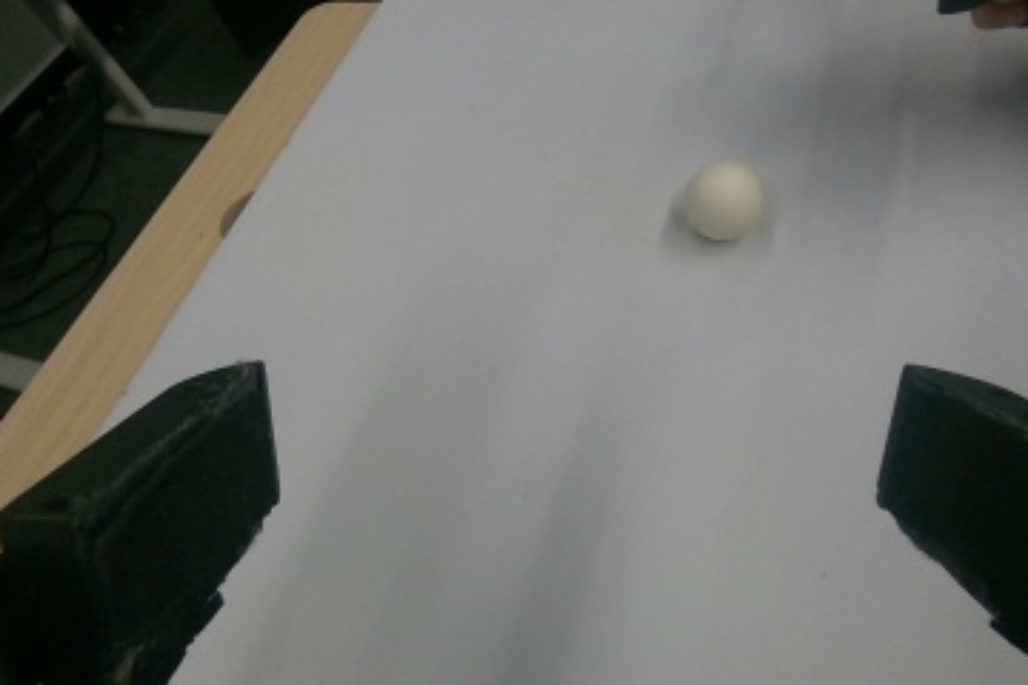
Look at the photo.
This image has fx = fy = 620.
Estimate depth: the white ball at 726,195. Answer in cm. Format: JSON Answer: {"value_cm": 30.7}
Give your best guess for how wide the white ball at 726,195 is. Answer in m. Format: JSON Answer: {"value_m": 0.039}
